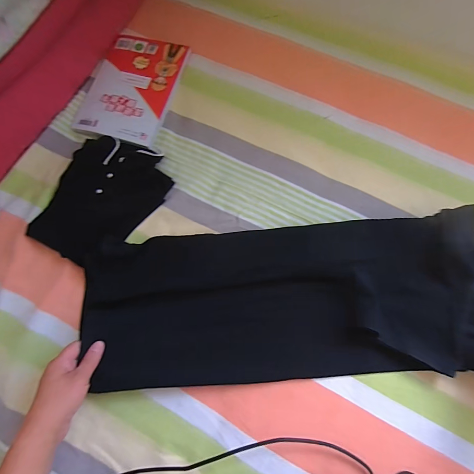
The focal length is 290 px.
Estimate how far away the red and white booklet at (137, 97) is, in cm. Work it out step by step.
Edge pixels: (151, 39), (113, 137)
True size ≈ 20.9 cm
Size in pixels = √((151 - 113)² + (137 - 39)²) = 105 px
Distance = focal length × true size / size in pixels = 290 × 20.9 / 105 = 57.7 cm
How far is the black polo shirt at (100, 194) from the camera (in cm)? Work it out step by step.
Edge pixels: (142, 145), (70, 260)
True size ≈ 24.0 cm
Size in pixels = √((142 - 70)² + (260 - 145)²) = 136 px
Distance = focal length × true size / size in pixels = 290 × 24.0 / 136 = 51.2 cm
